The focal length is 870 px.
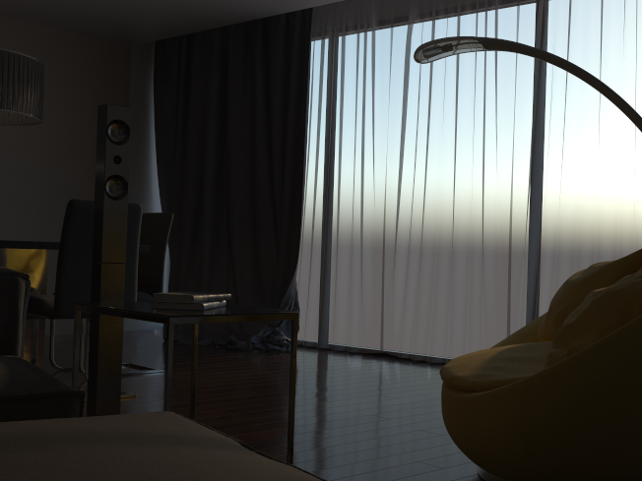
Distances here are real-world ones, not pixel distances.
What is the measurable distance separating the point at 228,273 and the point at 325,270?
93 centimetres

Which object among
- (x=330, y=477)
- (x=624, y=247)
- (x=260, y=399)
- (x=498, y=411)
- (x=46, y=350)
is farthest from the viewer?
(x=46, y=350)

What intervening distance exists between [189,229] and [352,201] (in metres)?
1.59

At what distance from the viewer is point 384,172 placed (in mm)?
6338

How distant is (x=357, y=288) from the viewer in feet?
21.4

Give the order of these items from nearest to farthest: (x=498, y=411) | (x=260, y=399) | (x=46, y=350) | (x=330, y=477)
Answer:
(x=498, y=411) → (x=330, y=477) → (x=260, y=399) → (x=46, y=350)

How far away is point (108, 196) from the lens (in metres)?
3.32

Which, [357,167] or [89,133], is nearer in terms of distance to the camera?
[357,167]

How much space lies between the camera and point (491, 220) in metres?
5.66

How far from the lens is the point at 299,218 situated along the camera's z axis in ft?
22.4

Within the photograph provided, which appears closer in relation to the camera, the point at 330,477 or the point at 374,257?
the point at 330,477

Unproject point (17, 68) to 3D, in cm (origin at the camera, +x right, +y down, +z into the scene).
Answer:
(-152, -88, 469)

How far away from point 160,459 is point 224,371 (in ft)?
13.5

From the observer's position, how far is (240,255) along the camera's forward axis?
7.16 meters

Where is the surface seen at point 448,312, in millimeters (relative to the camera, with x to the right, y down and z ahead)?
(878, 497, 5927)

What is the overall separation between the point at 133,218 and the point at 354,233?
238cm

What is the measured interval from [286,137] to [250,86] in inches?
24.8

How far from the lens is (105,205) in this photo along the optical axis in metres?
3.31

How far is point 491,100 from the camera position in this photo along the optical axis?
5.68 meters

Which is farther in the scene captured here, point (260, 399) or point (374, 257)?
point (374, 257)

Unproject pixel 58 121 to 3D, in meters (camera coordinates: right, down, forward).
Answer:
(-2.11, -0.97, 7.48)

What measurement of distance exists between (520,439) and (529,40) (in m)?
3.73

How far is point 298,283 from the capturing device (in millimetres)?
6924
